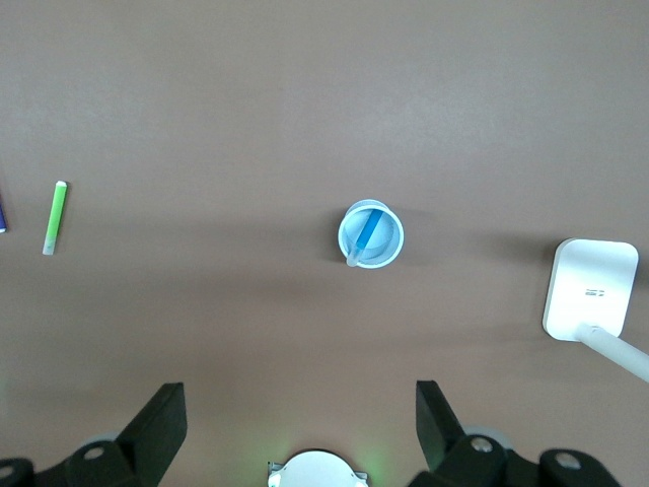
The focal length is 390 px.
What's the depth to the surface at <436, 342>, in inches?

Estimated at 26.5 inches.

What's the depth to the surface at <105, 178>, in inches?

Estimated at 25.6 inches.

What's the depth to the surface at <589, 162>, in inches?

Estimated at 23.5 inches.

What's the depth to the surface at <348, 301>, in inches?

Estimated at 26.3 inches.

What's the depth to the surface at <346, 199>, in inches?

Estimated at 24.9 inches.

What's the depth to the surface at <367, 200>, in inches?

Estimated at 24.7 inches.

